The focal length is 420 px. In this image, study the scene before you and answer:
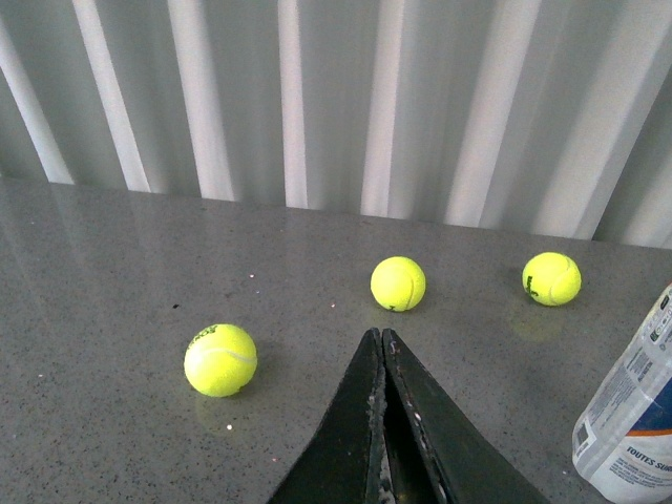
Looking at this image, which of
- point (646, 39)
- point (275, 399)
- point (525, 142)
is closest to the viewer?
point (275, 399)

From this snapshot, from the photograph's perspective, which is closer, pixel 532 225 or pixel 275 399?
pixel 275 399

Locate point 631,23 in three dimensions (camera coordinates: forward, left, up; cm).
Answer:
(52.2, -37.1, 29.4)

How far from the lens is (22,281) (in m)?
0.536

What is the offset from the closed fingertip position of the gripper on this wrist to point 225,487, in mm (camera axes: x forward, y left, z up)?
(231, 97, -162)

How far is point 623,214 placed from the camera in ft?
2.230

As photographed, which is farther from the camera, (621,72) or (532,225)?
(532,225)

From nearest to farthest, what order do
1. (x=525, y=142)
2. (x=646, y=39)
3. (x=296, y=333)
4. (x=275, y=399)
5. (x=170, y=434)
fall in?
(x=170, y=434), (x=275, y=399), (x=296, y=333), (x=646, y=39), (x=525, y=142)

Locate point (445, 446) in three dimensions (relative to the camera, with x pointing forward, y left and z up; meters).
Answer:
(0.064, -0.017, -0.029)

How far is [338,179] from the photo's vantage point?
2.321ft

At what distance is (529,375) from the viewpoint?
448mm

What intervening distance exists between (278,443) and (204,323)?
18.1 centimetres

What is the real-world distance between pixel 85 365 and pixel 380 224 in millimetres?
472

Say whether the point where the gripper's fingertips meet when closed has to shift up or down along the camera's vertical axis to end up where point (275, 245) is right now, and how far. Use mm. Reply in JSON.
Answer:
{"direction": "up", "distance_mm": 41}

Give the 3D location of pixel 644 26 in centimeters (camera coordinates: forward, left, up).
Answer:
(51.7, -38.3, 28.7)

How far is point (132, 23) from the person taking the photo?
618 mm

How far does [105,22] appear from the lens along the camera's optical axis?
1.959ft

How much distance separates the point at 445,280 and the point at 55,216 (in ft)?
2.059

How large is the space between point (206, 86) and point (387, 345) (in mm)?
645

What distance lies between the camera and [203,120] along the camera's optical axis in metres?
0.668

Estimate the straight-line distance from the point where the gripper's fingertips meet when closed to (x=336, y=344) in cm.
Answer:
37.7

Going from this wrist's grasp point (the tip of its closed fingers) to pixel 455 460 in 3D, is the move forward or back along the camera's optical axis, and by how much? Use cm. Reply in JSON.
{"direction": "back", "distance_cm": 4.0}

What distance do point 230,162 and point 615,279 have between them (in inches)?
24.77

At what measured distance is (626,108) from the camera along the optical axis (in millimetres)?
566

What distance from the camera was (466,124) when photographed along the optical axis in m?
0.628

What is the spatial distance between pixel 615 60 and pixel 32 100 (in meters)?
0.900

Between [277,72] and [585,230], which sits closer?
[277,72]
